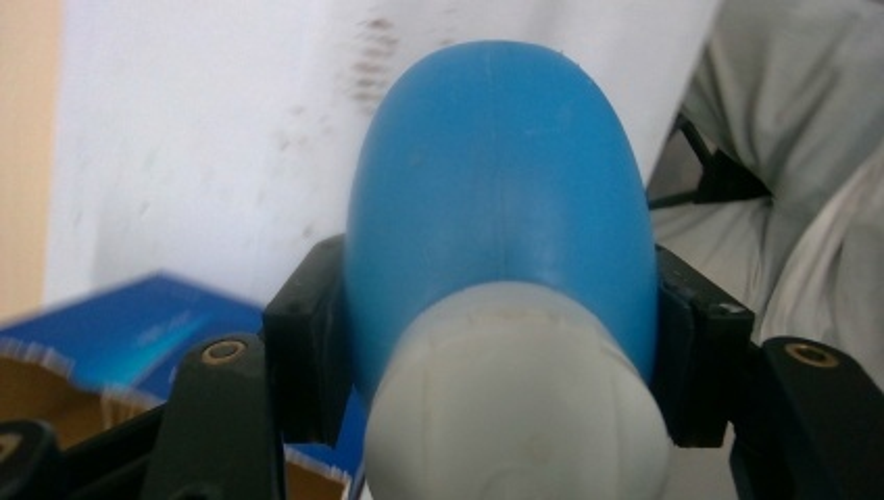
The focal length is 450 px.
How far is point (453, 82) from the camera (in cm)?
9.1
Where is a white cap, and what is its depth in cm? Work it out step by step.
Position in the image: (513, 417)
Edge pixels: (378, 391), (647, 391)
Size in pixels = 647 - 378 = 269 px
Physical size ≈ 3.6 cm
Distance = focal length × physical size / size in pixels = 450 × 3.6 / 269 = 6.0 cm
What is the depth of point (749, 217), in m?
0.506
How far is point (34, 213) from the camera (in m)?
0.424
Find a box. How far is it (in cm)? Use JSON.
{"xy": [90, 357], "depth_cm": 28.6}
